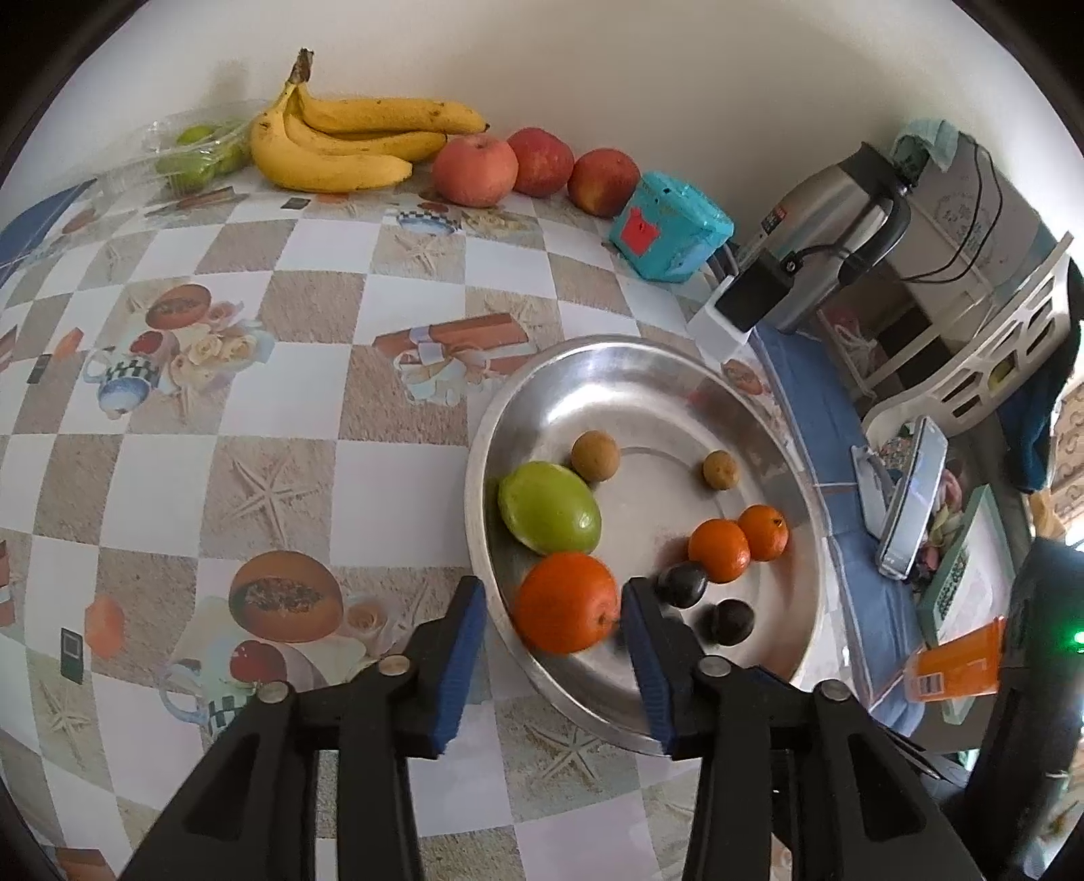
If a gripper can open just wide enough to grasp the teal box at (668,228), can it open wide enough to grasp the orange at (566,607)?
a) yes
b) no
a

If the teal box at (668,228) were used as a stand-in for the size of the orange at (566,607), would that underestimate or overestimate the size of the orange at (566,607)?
a) underestimate
b) overestimate
b

